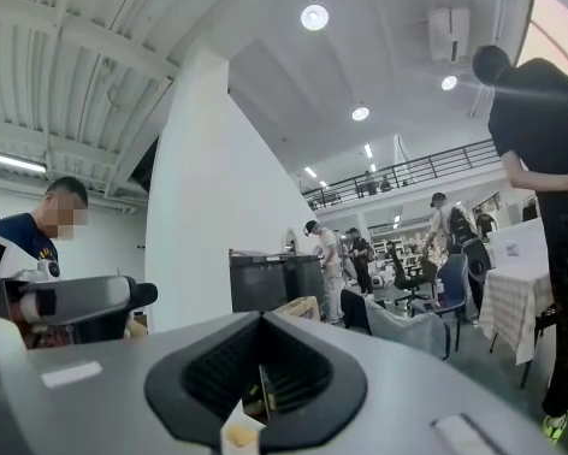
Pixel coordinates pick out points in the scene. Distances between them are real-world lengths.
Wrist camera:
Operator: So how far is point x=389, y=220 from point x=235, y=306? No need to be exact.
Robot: 6.5 m
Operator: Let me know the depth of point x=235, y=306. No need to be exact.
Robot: 0.9 m
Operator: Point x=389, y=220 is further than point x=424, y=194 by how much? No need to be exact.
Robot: 1.3 m
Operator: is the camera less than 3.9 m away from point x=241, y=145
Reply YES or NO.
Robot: YES
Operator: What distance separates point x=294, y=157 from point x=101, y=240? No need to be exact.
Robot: 6.8 m
